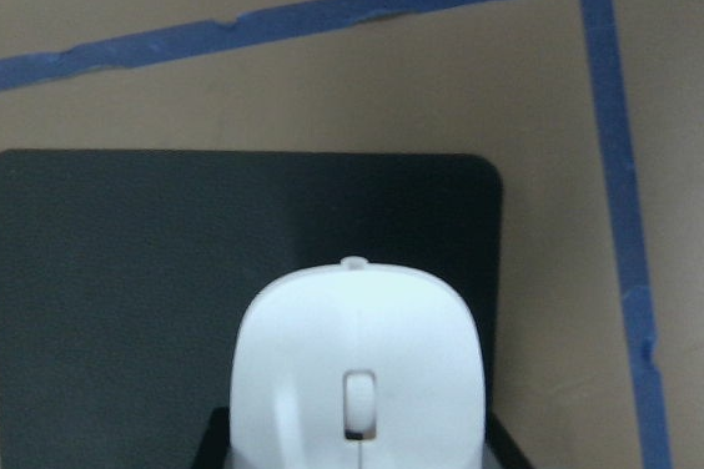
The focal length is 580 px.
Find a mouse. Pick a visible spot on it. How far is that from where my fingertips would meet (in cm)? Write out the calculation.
Where the fingertips would meet: pixel (349, 435), depth ≈ 16.0 cm
Mouse: pixel (358, 383), depth ≈ 12.3 cm
Ahead = object depth - fingertip depth = 12.3 - 16.0 = -3.7 cm
Right of the fingertips ≈ -0.1 cm
Down from the fingertips ≈ -2.5 cm
Distance = sqrt(ahead^2 + right^2 + down^2) = sqrt((-3.7)^2 + (-0.1)^2 + (-2.5)^2) = 4.5 cm
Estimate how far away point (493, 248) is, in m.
0.18
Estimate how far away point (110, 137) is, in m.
0.18
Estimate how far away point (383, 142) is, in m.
0.18
